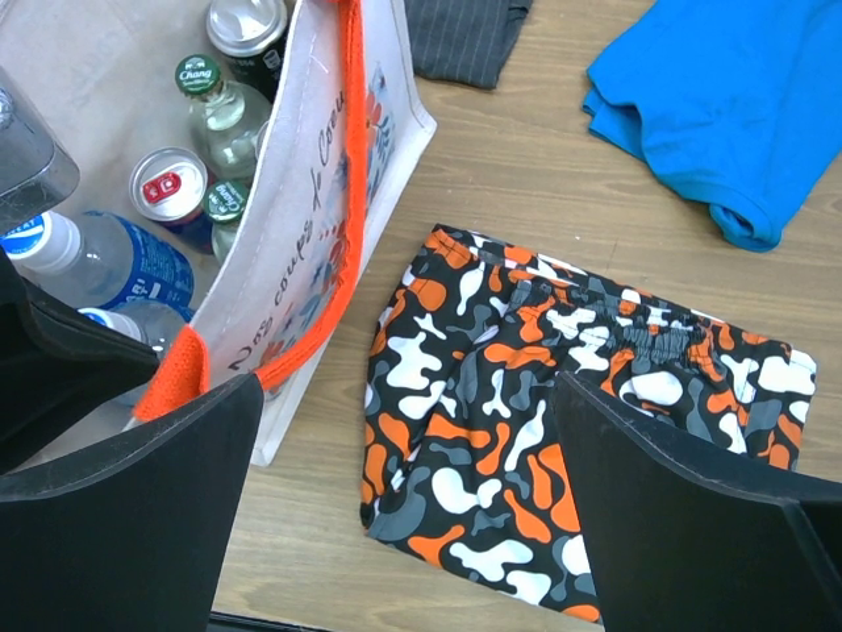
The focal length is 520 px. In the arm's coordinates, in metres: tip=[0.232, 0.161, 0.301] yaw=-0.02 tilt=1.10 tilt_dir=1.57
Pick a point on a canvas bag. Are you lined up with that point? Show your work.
Canvas bag: pixel (351, 128)
Where the gripper would land if it went straight down: (430, 421)
Offset right in the picture ~ -0.034 m
Offset up in the picture ~ 0.144 m
Picture right, in the arm's axes = (cos(yaw), sin(yaw)) = (cos(-0.02), sin(-0.02)) = (1.000, -0.020)
Picture up, in the arm's axes = (-sin(yaw), cos(yaw)) = (0.020, 1.000)
Move = offset right * picture right + offset up * picture up = -0.034 * (1.000, -0.020) + 0.144 * (0.020, 1.000) = (-0.031, 0.145) m
New position = tip + move = (0.232, 0.161) + (-0.031, 0.145) = (0.201, 0.306) m
Distance to move = sqrt((-0.031)**2 + 0.145**2) = 0.148 m
Lined up (within 0.02 m)? 0.148 >= 0.02, so no
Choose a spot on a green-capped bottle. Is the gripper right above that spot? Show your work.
Green-capped bottle: pixel (226, 198)
Where the gripper would land if it went straight down: (430, 421)
Offset right in the picture ~ -0.108 m
Offset up in the picture ~ 0.119 m
Picture right, in the arm's axes = (cos(yaw), sin(yaw)) = (cos(-0.02), sin(-0.02)) = (1.000, -0.020)
Picture up, in the arm's axes = (-sin(yaw), cos(yaw)) = (0.020, 1.000)
Move = offset right * picture right + offset up * picture up = -0.108 * (1.000, -0.020) + 0.119 * (0.020, 1.000) = (-0.106, 0.121) m
New position = tip + move = (0.232, 0.161) + (-0.106, 0.121) = (0.126, 0.282) m
Distance to move = sqrt((-0.106)**2 + 0.121**2) = 0.161 m
Lined up (within 0.02 m)? 0.161 >= 0.02, so no
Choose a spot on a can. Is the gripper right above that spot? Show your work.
Can: pixel (171, 178)
Where the gripper would land if it went straight down: (430, 421)
Offset right in the picture ~ -0.161 m
Offset up in the picture ~ 0.151 m
Picture right, in the arm's axes = (cos(yaw), sin(yaw)) = (cos(-0.02), sin(-0.02)) = (1.000, -0.020)
Picture up, in the arm's axes = (-sin(yaw), cos(yaw)) = (0.020, 1.000)
Move = offset right * picture right + offset up * picture up = -0.161 * (1.000, -0.020) + 0.151 * (0.020, 1.000) = (-0.158, 0.154) m
New position = tip + move = (0.232, 0.161) + (-0.158, 0.154) = (0.074, 0.315) m
Distance to move = sqrt((-0.158)**2 + 0.154**2) = 0.221 m
Lined up (within 0.02 m)? 0.221 >= 0.02, so no
